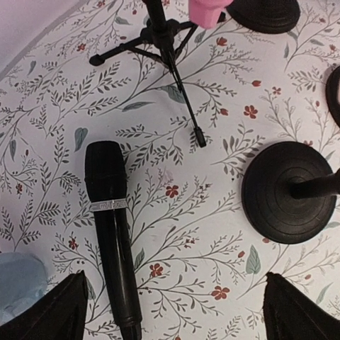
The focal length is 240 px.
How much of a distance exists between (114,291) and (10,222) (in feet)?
0.617

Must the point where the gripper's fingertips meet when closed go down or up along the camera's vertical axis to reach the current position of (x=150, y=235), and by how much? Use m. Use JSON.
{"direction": "down", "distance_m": 0.022}

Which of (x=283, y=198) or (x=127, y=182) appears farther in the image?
(x=127, y=182)

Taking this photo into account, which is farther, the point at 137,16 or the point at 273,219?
the point at 137,16

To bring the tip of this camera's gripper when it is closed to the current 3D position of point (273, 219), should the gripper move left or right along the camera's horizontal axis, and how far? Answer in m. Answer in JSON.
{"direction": "right", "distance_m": 0.104}

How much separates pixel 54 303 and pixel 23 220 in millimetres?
271

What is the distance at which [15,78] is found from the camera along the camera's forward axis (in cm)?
32.4

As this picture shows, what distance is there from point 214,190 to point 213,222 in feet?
0.113

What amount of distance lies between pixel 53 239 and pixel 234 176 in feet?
0.767

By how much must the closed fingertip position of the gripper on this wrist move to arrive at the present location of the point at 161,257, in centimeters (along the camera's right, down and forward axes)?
(-1.2, 4.5, 16.0)

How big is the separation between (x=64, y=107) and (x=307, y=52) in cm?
34.0

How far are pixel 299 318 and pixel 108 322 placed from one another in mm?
265

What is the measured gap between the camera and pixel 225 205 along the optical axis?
0.831 feet

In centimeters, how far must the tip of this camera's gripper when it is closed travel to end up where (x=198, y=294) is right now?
17.5

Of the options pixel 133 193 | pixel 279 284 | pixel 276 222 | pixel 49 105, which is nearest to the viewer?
pixel 279 284

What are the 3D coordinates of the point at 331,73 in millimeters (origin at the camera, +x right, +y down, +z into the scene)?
(214, -128, 255)

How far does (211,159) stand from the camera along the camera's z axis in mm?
262

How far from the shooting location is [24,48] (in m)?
0.334

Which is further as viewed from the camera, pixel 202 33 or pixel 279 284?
pixel 202 33

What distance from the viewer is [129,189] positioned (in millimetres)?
270

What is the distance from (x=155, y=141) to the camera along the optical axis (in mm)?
274

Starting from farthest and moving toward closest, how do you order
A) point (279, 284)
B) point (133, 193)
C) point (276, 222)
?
point (133, 193) > point (276, 222) > point (279, 284)

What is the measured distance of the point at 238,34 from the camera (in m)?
0.280

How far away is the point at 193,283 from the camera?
245 mm

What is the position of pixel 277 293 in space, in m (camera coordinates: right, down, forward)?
(0.041, 0.048, 0.078)

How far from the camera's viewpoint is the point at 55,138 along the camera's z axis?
0.964 ft

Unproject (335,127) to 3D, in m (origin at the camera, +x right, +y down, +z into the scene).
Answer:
(0.203, -0.051, 0.246)
